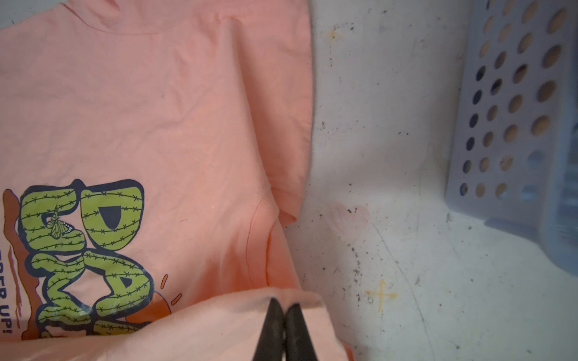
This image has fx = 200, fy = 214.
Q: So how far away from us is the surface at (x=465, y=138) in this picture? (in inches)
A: 5.9 in
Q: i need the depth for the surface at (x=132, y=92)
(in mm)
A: 200 mm
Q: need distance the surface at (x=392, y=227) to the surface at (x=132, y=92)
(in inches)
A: 10.6 in
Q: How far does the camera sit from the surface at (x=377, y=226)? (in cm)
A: 17.3 cm
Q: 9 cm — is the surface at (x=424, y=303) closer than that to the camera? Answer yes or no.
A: no
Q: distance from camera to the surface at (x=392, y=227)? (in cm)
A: 17.2 cm
